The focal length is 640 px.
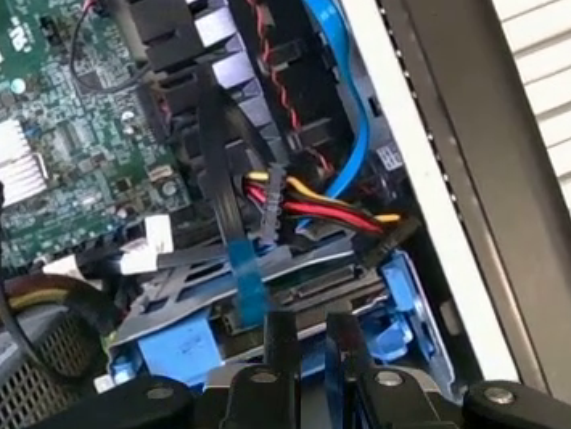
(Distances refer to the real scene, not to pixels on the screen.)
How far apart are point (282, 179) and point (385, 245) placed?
1.91 inches

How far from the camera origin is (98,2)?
331 millimetres

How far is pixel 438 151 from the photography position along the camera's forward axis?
0.208 meters

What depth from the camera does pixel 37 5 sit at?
0.343 meters

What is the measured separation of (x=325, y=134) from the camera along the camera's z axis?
0.268 metres

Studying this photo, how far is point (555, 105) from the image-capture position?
38.4cm

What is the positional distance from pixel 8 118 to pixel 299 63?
18.7 cm

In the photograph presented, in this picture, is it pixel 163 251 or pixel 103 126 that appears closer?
pixel 163 251

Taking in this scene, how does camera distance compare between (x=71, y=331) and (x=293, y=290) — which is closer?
(x=293, y=290)

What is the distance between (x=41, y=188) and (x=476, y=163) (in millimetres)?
248

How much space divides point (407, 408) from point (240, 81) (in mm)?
196

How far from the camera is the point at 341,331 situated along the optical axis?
14.6 centimetres

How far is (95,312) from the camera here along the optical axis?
302mm

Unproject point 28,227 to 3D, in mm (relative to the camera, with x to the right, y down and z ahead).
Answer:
(-150, 7, 366)

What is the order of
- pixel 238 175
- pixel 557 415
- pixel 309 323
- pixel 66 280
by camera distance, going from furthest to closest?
1. pixel 66 280
2. pixel 309 323
3. pixel 238 175
4. pixel 557 415

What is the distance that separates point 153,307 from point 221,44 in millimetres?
117

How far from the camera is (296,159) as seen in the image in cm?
27.7

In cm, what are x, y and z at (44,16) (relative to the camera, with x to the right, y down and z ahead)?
(-13.4, -10.9, 33.7)

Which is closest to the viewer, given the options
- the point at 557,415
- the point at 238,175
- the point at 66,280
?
the point at 557,415

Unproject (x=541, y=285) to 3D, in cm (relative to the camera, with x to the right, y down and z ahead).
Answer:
(8.5, 2.3, 21.7)

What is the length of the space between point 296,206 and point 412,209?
2.01 inches

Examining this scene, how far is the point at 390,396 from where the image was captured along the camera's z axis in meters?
0.108

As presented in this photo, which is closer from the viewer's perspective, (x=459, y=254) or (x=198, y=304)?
(x=459, y=254)
